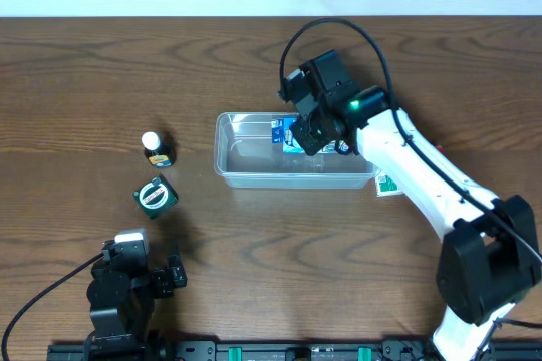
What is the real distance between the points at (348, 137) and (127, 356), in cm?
41.0
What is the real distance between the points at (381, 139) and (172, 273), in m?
0.403
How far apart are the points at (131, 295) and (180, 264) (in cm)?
13.8
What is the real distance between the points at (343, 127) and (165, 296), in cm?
39.9
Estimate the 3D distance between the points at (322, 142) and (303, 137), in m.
0.035
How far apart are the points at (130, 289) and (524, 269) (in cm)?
47.0
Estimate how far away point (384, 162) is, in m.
0.562
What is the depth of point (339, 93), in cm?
64.2
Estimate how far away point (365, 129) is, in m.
0.564
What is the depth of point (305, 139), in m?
0.760
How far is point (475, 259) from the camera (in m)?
0.451
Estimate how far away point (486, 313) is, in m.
0.488
